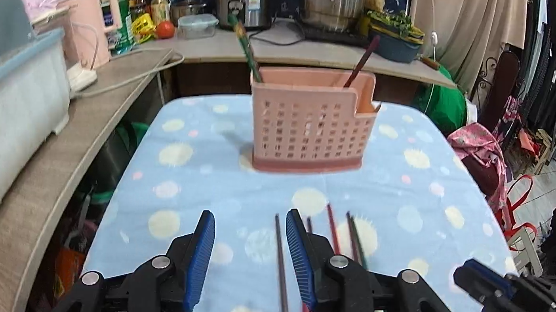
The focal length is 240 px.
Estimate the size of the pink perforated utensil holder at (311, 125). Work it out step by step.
Physical size ≈ 16.2 cm
Edges: (314, 68), (314, 172)
Size in the image = 172 - 68 = 104 px
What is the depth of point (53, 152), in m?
0.318
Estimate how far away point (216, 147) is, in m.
0.432
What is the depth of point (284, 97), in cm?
30.1
